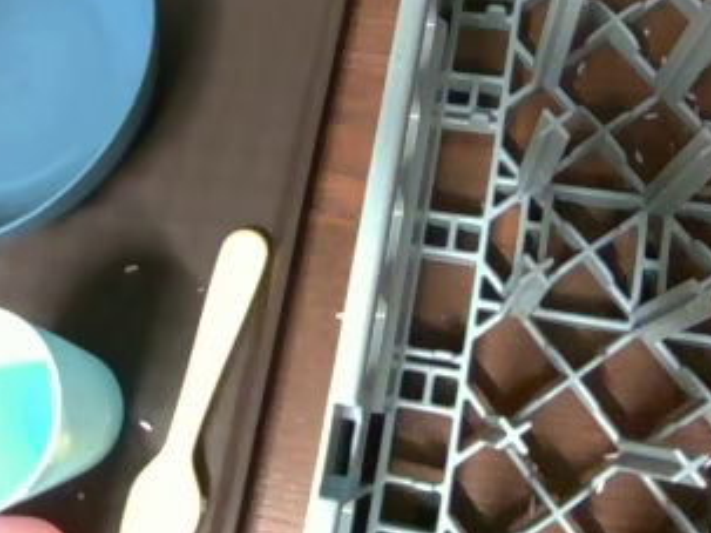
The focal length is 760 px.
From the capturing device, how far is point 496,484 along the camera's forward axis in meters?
0.33

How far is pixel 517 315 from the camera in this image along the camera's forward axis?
1.080 feet

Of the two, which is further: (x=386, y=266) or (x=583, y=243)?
(x=583, y=243)

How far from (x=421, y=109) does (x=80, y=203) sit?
0.18 m

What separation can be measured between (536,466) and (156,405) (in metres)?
0.17

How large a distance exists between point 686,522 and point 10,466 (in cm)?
27.4

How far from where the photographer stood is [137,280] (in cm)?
36.1

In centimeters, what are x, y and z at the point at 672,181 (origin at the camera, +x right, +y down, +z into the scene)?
(12.0, -3.2, 29.3)

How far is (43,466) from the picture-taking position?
0.27m

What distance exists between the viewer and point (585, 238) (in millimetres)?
336

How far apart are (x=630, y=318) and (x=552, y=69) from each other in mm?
111

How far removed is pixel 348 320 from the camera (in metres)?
0.25

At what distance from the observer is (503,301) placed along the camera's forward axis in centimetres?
33.0

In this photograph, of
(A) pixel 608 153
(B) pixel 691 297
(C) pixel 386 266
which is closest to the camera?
(C) pixel 386 266

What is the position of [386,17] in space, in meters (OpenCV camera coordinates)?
(0.015, -0.123, 0.375)

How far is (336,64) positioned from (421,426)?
177 mm

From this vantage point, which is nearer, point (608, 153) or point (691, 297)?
point (691, 297)

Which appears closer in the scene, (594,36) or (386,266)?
(386,266)

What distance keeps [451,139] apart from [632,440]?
15.2cm

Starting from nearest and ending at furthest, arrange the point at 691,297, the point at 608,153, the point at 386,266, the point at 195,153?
the point at 386,266
the point at 691,297
the point at 608,153
the point at 195,153

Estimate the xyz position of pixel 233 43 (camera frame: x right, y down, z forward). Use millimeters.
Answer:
(-62, -114, 382)

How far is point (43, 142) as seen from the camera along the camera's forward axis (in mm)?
379

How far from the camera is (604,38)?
35.3 centimetres
